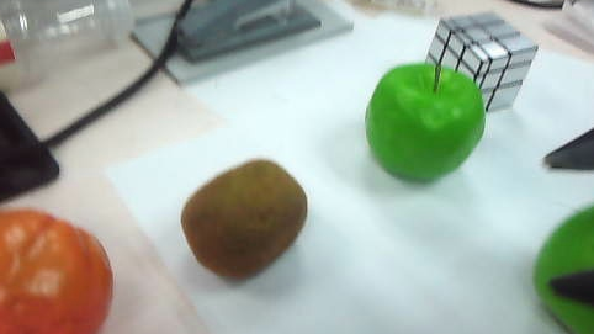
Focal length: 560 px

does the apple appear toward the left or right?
Right
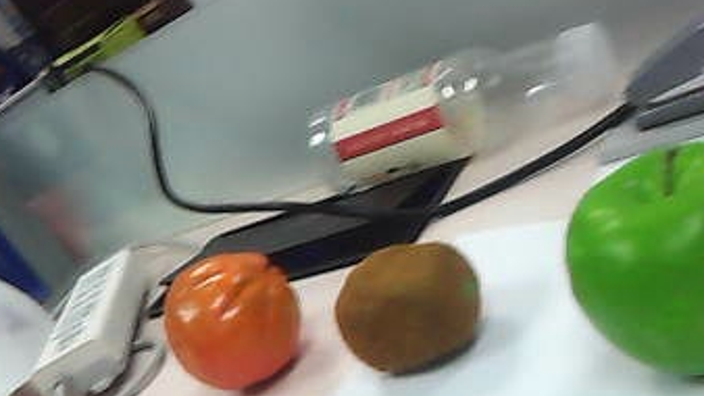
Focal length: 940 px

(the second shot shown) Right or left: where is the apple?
Right
